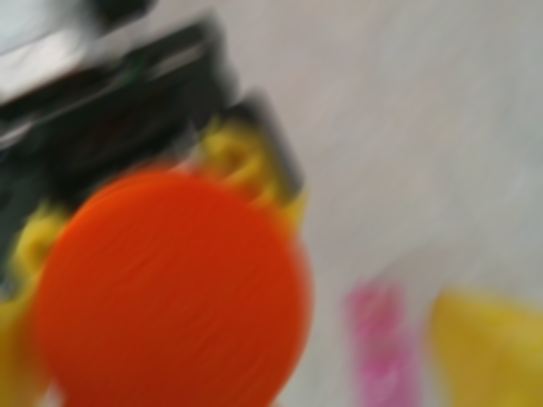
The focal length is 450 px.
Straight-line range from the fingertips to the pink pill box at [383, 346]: twenty-nine centimetres.
